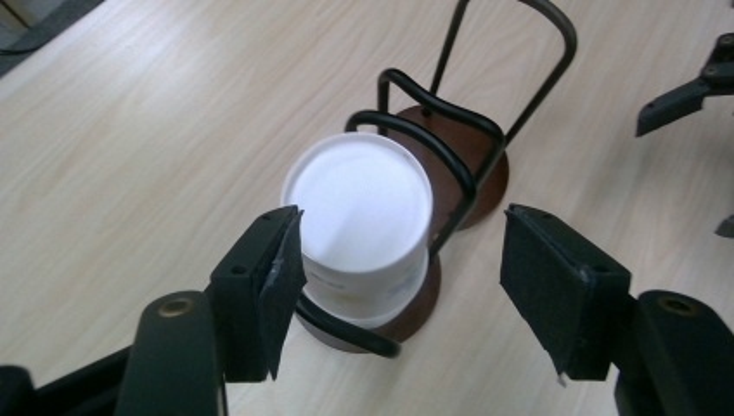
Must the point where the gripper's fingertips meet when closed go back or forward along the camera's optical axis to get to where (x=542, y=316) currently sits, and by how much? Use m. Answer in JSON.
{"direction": "back", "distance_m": 0.029}

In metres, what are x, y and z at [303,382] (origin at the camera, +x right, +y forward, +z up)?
(-0.040, 0.241, -0.113)

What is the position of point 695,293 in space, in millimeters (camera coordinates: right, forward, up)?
(235, 265, -62)

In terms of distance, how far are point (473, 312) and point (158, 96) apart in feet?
1.011

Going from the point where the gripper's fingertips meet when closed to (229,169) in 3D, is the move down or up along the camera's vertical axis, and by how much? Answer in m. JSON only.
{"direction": "up", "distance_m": 0.037}

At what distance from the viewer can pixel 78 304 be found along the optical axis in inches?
10.10

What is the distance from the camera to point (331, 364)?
24.5cm

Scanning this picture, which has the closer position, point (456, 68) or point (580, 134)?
point (580, 134)

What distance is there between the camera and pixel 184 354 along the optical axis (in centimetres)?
5.6

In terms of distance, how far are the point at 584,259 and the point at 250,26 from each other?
14.19 inches

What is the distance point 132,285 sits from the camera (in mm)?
262

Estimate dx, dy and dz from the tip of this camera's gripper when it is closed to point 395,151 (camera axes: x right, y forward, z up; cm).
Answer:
(0.1, 3.2, 2.8)

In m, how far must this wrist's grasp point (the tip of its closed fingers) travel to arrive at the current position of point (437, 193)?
0.172

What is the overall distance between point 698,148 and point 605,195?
0.099m

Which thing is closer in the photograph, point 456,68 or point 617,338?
point 617,338

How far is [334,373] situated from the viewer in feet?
0.798

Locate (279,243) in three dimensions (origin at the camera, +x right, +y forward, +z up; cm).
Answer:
(-2.0, 8.6, -0.8)

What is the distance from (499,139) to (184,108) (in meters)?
0.263

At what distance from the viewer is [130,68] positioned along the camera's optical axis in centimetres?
32.8

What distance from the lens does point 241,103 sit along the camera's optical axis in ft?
1.039

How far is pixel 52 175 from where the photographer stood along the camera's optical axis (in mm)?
290

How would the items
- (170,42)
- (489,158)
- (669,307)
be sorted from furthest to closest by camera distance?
(170,42), (489,158), (669,307)

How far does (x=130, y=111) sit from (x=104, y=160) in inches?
1.85

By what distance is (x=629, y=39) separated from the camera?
34.9 centimetres

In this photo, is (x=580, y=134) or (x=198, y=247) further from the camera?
(x=580, y=134)

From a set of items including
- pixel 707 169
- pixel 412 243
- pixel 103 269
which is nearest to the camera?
pixel 412 243

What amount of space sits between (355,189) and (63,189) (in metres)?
0.272
